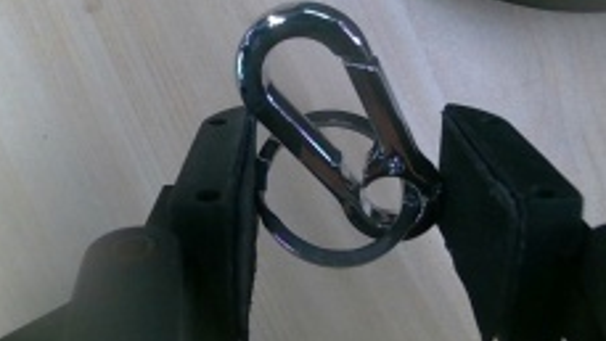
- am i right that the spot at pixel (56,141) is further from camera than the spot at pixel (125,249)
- Yes.
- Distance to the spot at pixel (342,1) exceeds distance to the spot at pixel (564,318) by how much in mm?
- 81 millimetres.
